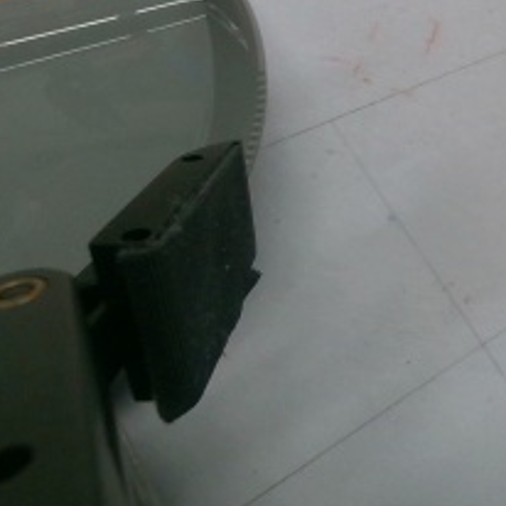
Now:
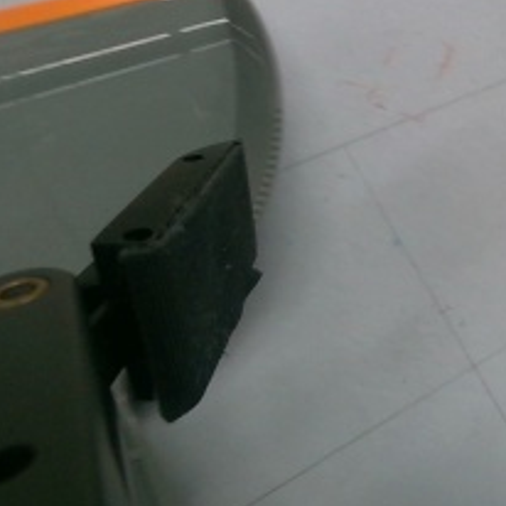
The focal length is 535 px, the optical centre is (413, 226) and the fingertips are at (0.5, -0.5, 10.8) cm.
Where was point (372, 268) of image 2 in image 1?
[367, 246]
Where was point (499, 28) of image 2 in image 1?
[485, 4]
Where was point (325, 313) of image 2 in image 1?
[319, 293]
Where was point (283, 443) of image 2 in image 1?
[281, 435]
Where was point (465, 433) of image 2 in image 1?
[478, 416]
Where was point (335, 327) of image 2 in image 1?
[331, 308]
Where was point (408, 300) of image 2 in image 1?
[408, 278]
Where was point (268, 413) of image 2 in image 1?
[264, 403]
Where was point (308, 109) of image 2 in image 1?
[292, 85]
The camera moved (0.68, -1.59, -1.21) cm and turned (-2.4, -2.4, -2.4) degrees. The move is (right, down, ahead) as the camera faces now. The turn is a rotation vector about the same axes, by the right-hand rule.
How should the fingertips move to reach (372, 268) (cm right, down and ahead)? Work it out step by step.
Match in image 1: (367, 246)
Lens distortion: small
Corrected for the turn = (367, 246) rotated by (2.4, 2.4, 2.4) degrees = (389, 222)
Disparity in y = 222 - 268 = -46 px
Pixels from centre = 222 - 226 = -4 px
Depth = (focal length × move down - pixels from centre × move ahead) / disparity = (535 × (-1.59) - (-4) × (-1.21)) / (-46) = (-850.65 - 4.84) / (-46) = -855.49 / (-46) = 18.6 cm
Right of the camera = (x - centre x) × depth / focal length = (372 - 413) × 18.6 / 535 = -1.4 cm
Down from the camera = (y - centre y) × depth / focal length = (268 - 226) × 18.6 / 535 = 1.5 cm
Offset = (right, down, depth) - fingertips = (-1.4, 1.5, 18.6) - (0.5, -0.5, 10.8) = (-1.9, 2.0, 7.8) cm
Between the fingers? no
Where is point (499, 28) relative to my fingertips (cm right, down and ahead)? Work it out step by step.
Match in image 1: (485, 4)
Lens distortion: small
Corrected for the turn = (485, 4) rotated by (2.4, 2.4, 2.4) degrees = (519, -21)
Disparity in y = -21 - 28 = -49 px
Pixels from centre = -21 - 226 = -247 px
Depth = (focal length × move down - pixels from centre × move ahead) / disparity = (535 × (-1.59) - (-247) × (-1.21)) / (-49) = (-850.65 - 298.87) / (-49) = -1149.52 / (-49) = 23.5 cm
Right of the camera = (x - centre x) × depth / focal length = (499 - 413) × 23.5 / 535 = 3.8 cm
Down from the camera = (y - centre y) × depth / focal length = (28 - 226) × 23.5 / 535 = -8.7 cm
Offset = (right, down, depth) - fingertips = (3.8, -8.7, 23.5) - (0.5, -0.5, 10.8) = (3.3, -8.2, 12.7) cm
Between the fingers? no
